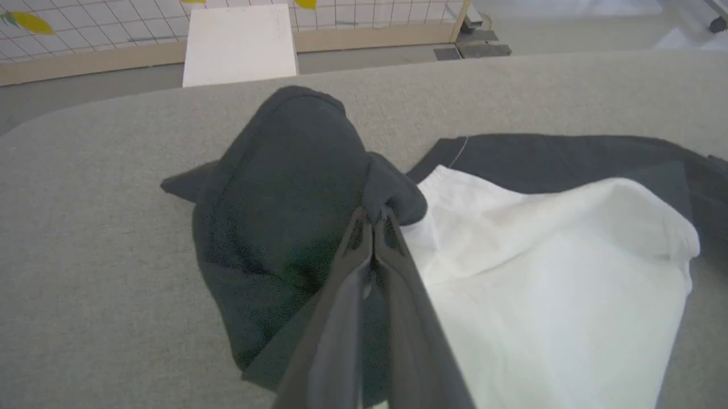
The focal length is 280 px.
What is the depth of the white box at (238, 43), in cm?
58.9
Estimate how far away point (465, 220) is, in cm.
20.8
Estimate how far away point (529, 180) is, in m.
0.229
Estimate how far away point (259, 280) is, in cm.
15.4
